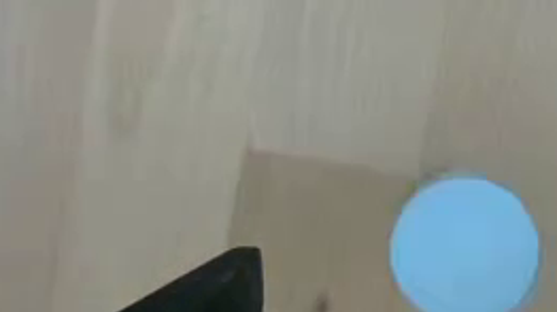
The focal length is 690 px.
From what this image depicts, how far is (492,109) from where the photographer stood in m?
0.17

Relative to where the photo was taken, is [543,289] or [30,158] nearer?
[543,289]

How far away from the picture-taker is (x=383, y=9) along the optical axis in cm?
17.8

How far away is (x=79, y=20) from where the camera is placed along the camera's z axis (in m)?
0.20

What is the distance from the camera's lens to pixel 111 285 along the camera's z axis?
0.20 meters

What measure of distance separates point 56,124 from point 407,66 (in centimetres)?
9.7

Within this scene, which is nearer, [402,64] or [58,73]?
[402,64]

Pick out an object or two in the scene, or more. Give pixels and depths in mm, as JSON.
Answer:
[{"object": "medicine bottle", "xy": [464, 245], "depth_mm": 117}]

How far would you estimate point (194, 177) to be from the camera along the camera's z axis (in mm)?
191

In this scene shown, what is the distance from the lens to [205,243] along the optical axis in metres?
0.19

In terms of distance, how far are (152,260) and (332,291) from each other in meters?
0.05

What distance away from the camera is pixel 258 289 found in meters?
0.11

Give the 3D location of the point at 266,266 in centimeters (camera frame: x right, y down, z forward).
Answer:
(-0.2, 3.0, 18.8)

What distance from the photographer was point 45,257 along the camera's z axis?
0.20 m

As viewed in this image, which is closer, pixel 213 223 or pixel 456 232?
pixel 456 232

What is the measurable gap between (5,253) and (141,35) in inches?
2.83

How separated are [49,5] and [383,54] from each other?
0.09 m

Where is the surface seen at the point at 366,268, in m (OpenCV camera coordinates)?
(0.024, 0.030, 0.182)
